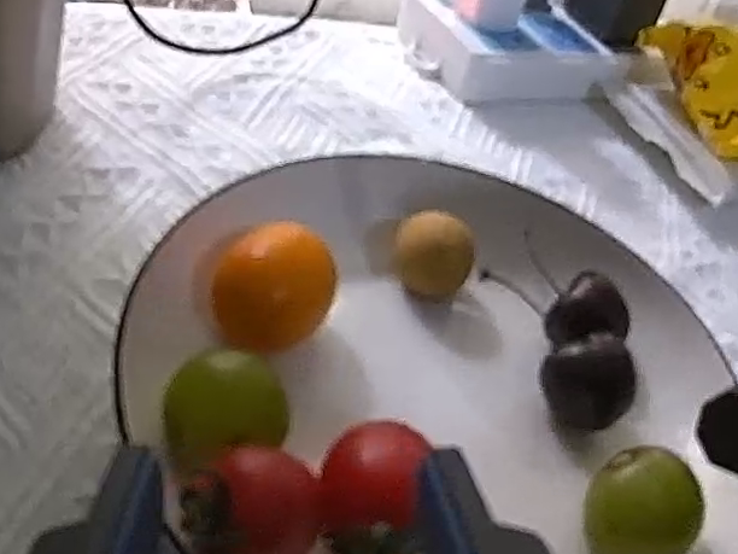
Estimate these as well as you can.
Should the photographer's focus distance for the small red tomato-like fruit at 251,509 be set farther or nearer compared with that for the yellowish fruit at 432,243? Answer: Nearer
If a depth image from this camera shows near things brighter, would the small red tomato-like fruit at 251,509 appear darker than the yellowish fruit at 432,243? Answer: No
Sweeping a ruler's edge top-to-bottom across the picture, which object does it meet first, the small red tomato-like fruit at 251,509 or the yellowish fruit at 432,243? Answer: The yellowish fruit
Which sits closer to the frame's left border: the yellowish fruit at 432,243 or the small red tomato-like fruit at 251,509? Answer: The small red tomato-like fruit
From the camera's view, does putting your hand on the left side of the green lime-like fruit at 646,499 and pushing move the green lime-like fruit at 646,499 toward the small red tomato-like fruit at 251,509? Answer: No
If the image were spun half a turn in its own plane, would the green lime-like fruit at 646,499 lie to the left or right of the yellowish fruit at 432,243? Answer: Left
